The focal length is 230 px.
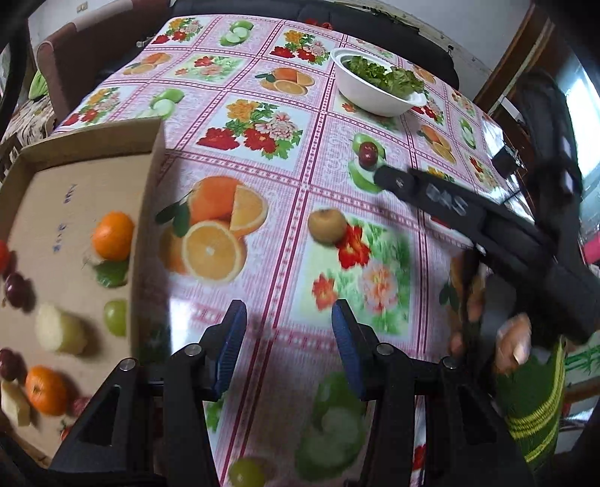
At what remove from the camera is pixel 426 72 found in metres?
0.336

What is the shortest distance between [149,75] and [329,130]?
0.938 feet

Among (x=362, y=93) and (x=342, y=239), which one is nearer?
(x=342, y=239)

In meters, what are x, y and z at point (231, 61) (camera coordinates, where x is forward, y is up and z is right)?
(0.268, 0.288, -0.088)

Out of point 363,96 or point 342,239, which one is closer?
point 342,239

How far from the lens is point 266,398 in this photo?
12.1 cm

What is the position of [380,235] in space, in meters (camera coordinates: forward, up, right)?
(0.187, 0.009, 0.078)

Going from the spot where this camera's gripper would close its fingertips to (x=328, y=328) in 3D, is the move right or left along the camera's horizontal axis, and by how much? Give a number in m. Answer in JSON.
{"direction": "right", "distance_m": 0.027}

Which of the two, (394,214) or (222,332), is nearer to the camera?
(222,332)

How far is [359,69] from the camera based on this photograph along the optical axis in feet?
0.760

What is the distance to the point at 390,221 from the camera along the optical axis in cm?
19.6

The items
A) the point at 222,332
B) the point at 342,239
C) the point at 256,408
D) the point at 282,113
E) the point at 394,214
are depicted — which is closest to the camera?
the point at 222,332

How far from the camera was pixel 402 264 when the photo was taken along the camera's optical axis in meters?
0.180

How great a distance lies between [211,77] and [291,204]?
23.5 centimetres

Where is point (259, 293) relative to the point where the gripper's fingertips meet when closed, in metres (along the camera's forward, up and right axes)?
(0.019, 0.003, -0.019)

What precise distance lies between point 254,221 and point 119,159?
0.149 meters

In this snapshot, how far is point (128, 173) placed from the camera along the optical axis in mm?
161

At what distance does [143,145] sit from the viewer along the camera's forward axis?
16.6 centimetres

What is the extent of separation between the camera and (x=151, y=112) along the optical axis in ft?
0.657

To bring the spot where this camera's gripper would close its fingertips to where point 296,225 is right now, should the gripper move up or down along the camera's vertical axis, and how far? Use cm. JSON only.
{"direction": "up", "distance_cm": 5.0}

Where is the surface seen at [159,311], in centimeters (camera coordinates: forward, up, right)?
(12.9, -4.2, -8.3)

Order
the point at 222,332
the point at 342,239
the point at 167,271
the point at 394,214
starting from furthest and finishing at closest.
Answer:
the point at 394,214
the point at 342,239
the point at 167,271
the point at 222,332

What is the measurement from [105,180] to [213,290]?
0.475ft

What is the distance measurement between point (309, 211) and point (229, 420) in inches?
6.43

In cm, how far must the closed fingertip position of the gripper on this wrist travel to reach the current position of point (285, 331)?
2.3

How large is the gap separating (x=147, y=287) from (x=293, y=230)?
114 mm

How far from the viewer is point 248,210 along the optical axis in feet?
0.568
